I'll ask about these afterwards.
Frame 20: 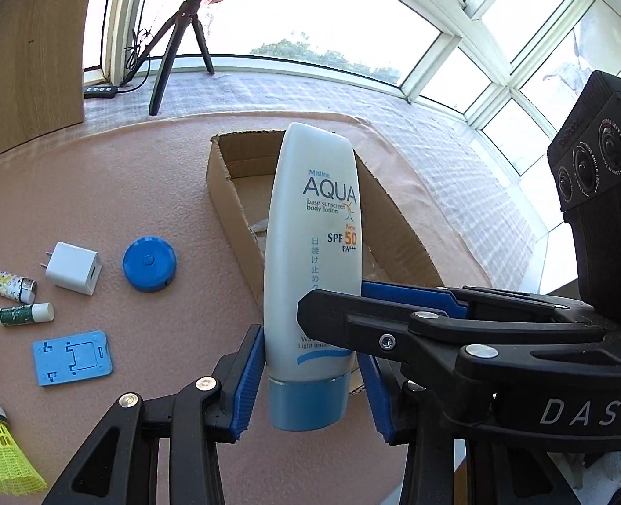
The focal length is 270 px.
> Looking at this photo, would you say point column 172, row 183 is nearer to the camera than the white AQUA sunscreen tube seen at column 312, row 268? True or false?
False
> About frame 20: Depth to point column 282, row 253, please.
Roughly 10.6 cm
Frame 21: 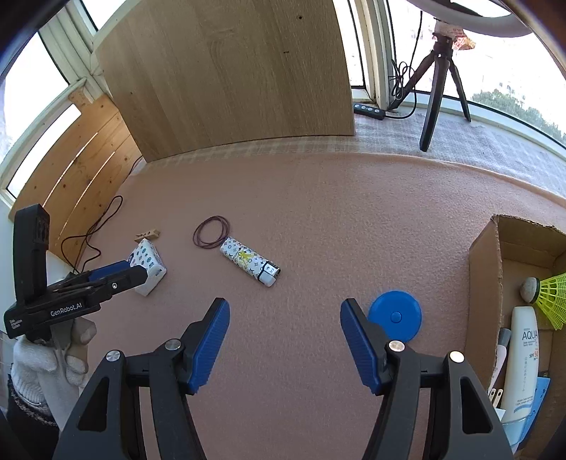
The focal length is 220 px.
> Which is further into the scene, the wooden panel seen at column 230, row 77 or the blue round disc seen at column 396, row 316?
The wooden panel
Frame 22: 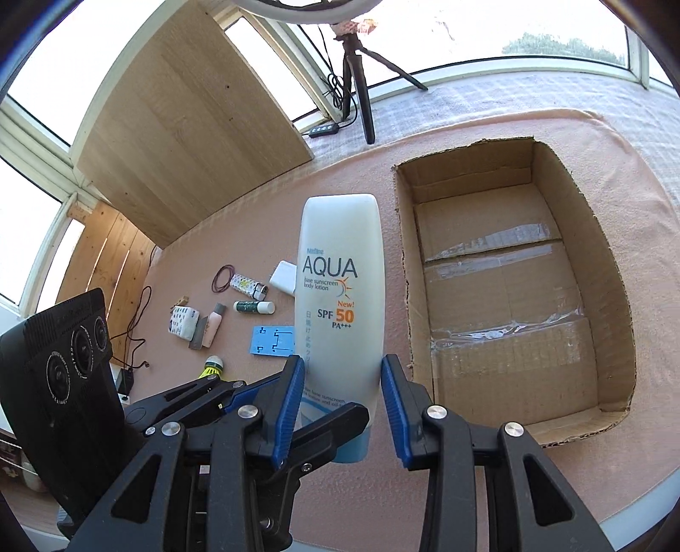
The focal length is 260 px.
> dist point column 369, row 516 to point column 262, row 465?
Roughly 20.6 cm
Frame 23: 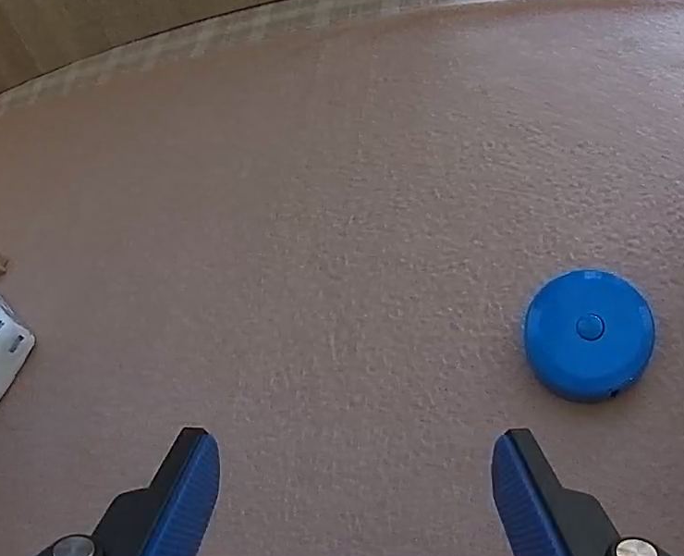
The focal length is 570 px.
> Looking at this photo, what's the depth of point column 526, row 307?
Roughly 21.8 cm
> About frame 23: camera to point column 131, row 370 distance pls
Roughly 26.5 cm
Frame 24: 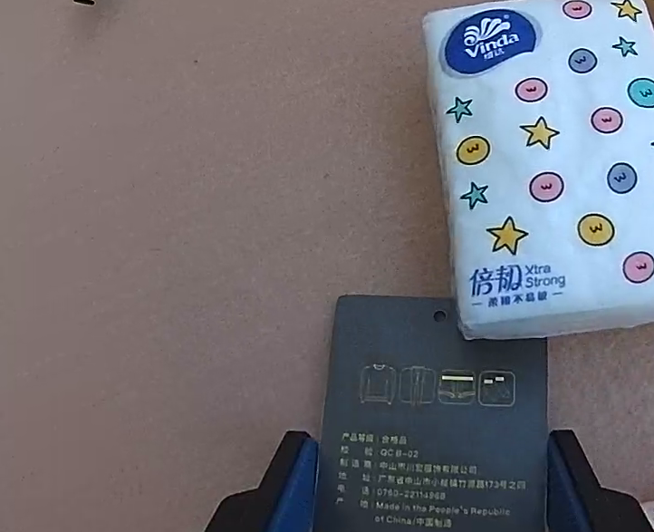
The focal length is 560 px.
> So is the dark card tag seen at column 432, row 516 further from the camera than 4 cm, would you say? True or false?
True
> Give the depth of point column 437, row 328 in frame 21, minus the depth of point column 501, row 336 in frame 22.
-3.9 cm
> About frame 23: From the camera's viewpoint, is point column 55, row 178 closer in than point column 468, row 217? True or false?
False
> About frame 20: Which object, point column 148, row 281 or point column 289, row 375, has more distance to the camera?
Point column 148, row 281
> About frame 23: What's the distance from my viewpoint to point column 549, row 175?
Roughly 24.4 cm
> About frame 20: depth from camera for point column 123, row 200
Roughly 22.9 cm
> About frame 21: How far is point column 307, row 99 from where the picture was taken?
Roughly 28.3 cm
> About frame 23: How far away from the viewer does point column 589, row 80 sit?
Roughly 26.4 cm
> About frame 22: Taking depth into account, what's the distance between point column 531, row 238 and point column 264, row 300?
Roughly 33.1 cm
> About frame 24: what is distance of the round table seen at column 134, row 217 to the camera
Roughly 15.8 cm
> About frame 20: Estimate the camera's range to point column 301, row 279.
Roughly 10.7 cm
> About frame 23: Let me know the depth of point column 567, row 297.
Roughly 20.1 cm
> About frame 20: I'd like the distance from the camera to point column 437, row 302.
Roughly 11.1 cm
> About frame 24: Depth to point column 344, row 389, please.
Roughly 12.5 cm
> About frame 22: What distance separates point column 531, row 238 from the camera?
Roughly 20.3 cm
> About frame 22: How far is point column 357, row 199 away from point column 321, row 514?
Roughly 28.6 cm
